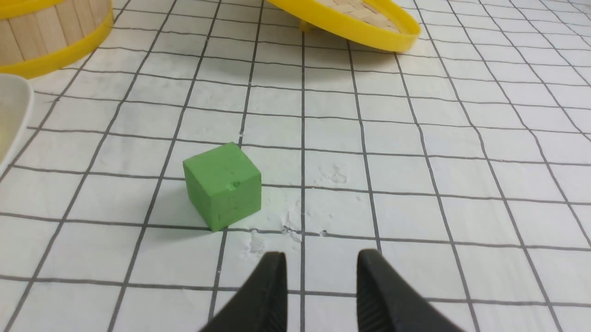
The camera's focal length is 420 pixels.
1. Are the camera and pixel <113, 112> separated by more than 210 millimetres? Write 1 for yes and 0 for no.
1
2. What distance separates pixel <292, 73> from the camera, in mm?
~390 millimetres.
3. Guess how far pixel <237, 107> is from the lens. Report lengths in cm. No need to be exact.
~35 centimetres.
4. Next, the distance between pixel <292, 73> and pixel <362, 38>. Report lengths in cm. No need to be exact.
~7 centimetres.
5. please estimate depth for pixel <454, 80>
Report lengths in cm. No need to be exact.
~41 centimetres.
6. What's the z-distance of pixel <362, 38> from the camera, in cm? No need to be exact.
~35 centimetres.
